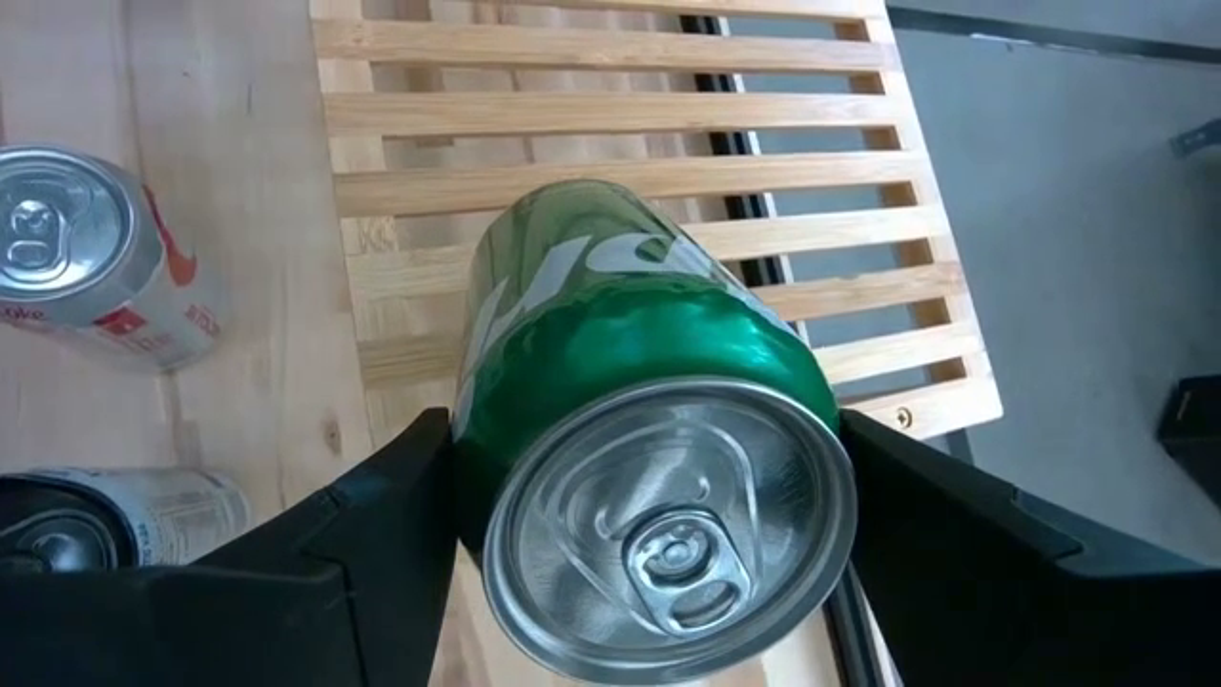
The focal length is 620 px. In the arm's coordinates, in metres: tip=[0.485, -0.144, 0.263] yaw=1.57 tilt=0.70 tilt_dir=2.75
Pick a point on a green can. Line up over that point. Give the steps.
Green can: pixel (630, 384)
Spot straight below the gripper: (667, 443)
Error right in the image ≈ -0.018 m
Error up in the image ≈ 0.003 m
Image right, in the arm's axes = (cos(yaw), sin(yaw)) = (cos(1.57), sin(1.57)) = (0.001, 1.000)
Image up, in the arm's axes = (-sin(yaw), cos(yaw)) = (-1.000, 0.001)
Move = error right × image right + error up × image up = -0.018 × (0.001, 1.000) + 0.003 × (-1.000, 0.001) = (-0.003, -0.018) m
New position = tip + move = (0.485, -0.144) + (-0.003, -0.018) = (0.482, -0.162) m
Distance to move = √((-0.003)² + (-0.018)²) = 0.018 m
Lined up to begin with (within 0.02 m)? 0.018 < 0.02, so yes
